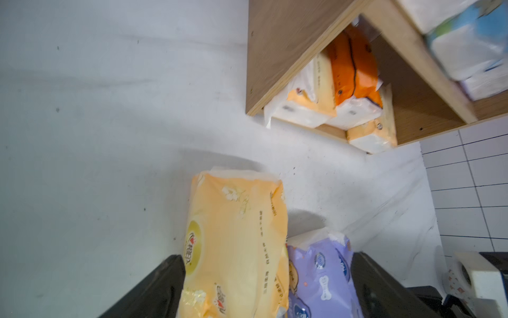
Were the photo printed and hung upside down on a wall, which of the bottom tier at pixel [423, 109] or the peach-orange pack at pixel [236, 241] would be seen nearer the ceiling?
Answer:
The peach-orange pack
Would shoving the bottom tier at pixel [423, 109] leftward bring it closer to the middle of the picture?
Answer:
Yes
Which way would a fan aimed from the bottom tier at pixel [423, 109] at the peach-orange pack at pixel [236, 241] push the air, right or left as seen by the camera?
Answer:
Left
